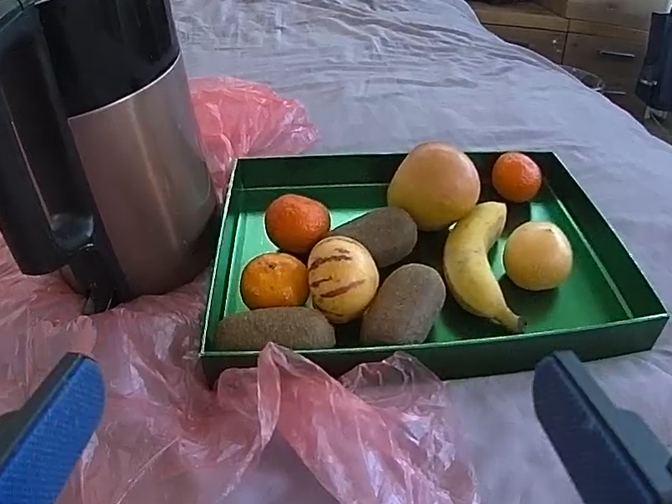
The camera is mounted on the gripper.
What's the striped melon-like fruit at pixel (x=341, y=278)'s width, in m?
0.045 meters
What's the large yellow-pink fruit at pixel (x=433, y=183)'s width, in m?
0.064 meters
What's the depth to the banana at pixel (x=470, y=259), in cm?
33.9 centimeters
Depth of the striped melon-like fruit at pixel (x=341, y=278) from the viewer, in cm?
30.5 centimeters
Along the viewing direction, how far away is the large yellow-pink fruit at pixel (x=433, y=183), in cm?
37.6 centimeters
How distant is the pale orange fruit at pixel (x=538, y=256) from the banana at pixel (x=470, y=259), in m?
0.050 meters
